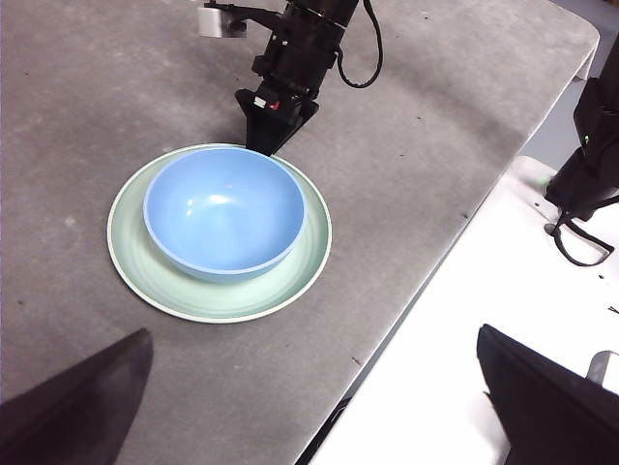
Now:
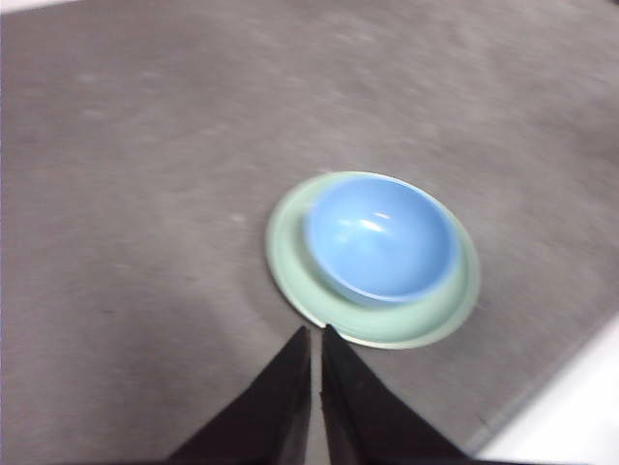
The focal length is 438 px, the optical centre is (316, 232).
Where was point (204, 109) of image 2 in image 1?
[8, 105]
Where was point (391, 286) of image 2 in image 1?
[250, 255]
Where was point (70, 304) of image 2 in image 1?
out of view
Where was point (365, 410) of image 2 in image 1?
on the gripper
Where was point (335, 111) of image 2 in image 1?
[165, 83]
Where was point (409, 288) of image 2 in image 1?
[267, 253]
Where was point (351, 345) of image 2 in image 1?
[219, 325]
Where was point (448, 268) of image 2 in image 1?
[299, 226]
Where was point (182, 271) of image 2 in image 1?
[11, 294]
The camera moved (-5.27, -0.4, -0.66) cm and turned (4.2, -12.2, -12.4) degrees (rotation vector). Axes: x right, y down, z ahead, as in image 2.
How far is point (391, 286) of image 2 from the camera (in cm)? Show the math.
In image 1: (250, 255)
Lens distortion: small
Without the rotation = (250, 255) rotated by (-4.2, 12.2, 12.4) degrees = (336, 282)
Shift in x = 336 − 391 = -55 px
Pixels from centre = 336 − 316 = 20 px
Depth = (focal length × move right − pixels from centre × move ahead) ÷ shift = (438 × (-5.27) − 20 × (-0.66)) ÷ (-55) = (-2308.26 − (-13.2)) ÷ (-55) = -2295.06 ÷ (-55) = 41.7 cm
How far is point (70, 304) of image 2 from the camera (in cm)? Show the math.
In image 1: out of view, so can't triangulate
Depth ≈ 38.6 cm
